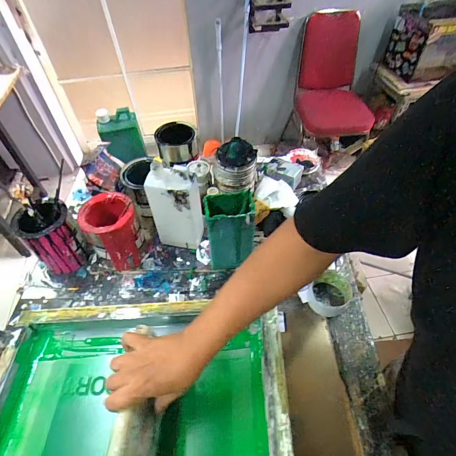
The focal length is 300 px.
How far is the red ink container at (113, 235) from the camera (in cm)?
67.9
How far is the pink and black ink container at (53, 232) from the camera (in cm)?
68.8
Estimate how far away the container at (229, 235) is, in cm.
62.5
